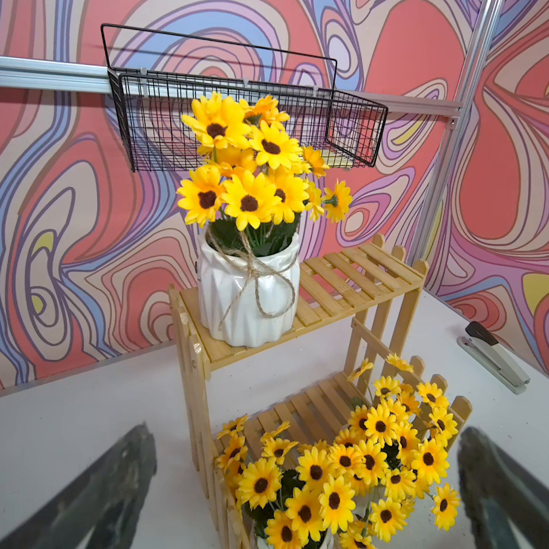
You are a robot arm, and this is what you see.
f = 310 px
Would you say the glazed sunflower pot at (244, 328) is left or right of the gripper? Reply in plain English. With respect to the fingers, the glazed sunflower pot at (244, 328) is located on the left.
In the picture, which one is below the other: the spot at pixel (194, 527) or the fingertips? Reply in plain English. The spot at pixel (194, 527) appears below the fingertips in the picture.
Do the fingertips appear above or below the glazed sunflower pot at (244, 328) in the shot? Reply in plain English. In the shot, the fingertips are below the glazed sunflower pot at (244, 328).
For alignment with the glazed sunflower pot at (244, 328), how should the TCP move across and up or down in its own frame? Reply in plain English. The alignment correction needed for the glazed sunflower pot at (244, 328) in the gripper's frame is 4.5 cm to the left and 6.6 cm down.
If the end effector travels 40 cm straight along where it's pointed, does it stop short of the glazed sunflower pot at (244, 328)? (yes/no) No
